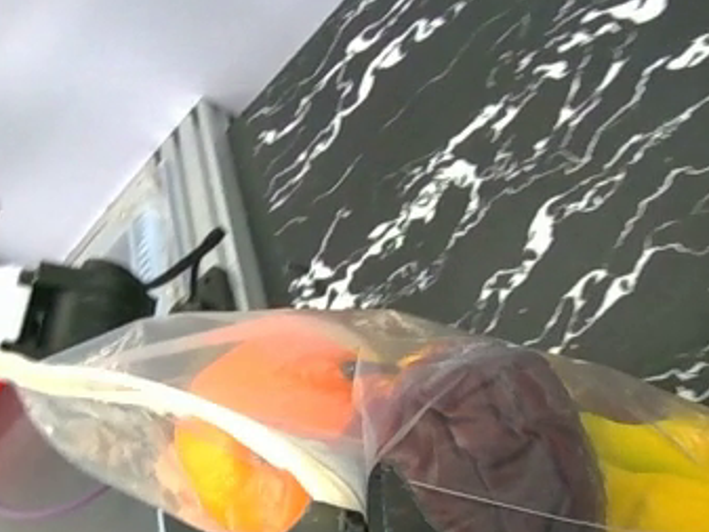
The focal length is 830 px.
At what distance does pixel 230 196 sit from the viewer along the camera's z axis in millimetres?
691

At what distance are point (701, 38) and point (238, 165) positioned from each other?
1.288 ft

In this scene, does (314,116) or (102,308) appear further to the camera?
(314,116)

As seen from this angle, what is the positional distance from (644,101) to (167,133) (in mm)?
504

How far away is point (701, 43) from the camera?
1.373 feet

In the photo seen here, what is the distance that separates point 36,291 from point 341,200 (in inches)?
8.25

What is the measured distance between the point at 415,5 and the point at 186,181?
0.266m

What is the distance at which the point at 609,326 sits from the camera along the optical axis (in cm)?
39.1

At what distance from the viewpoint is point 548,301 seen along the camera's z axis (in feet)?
1.388

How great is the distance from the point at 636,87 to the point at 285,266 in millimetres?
274

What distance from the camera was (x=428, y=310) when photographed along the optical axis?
48.2cm

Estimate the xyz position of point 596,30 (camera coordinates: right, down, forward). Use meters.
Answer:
(0.136, -0.131, 0.474)

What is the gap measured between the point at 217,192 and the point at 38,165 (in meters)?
0.212

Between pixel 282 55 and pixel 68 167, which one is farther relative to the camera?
pixel 68 167

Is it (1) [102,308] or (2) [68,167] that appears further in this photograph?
(2) [68,167]

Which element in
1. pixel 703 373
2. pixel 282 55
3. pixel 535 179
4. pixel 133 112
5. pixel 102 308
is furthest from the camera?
pixel 133 112

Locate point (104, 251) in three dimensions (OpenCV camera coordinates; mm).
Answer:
(-246, -13, 823)

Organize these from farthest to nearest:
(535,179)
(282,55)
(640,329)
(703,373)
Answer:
1. (282,55)
2. (535,179)
3. (640,329)
4. (703,373)

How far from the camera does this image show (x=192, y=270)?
2.158 ft

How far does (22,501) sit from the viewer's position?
0.756 meters

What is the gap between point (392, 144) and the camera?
566mm

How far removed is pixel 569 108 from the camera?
1.526ft

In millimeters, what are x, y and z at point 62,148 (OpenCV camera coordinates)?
(-274, -108, 795)
